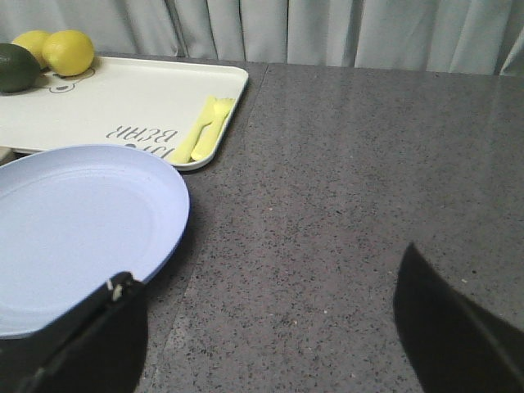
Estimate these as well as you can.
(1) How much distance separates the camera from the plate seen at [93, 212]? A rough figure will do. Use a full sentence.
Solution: From the look of it, the plate seen at [93, 212] is 40 cm from the camera.
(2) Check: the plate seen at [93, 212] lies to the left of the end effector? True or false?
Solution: true
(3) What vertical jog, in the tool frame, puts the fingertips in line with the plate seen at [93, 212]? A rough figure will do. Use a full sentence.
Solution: For the arm to point straight at the plate seen at [93, 212], its up/down shift in the tool frame is 9 cm down.
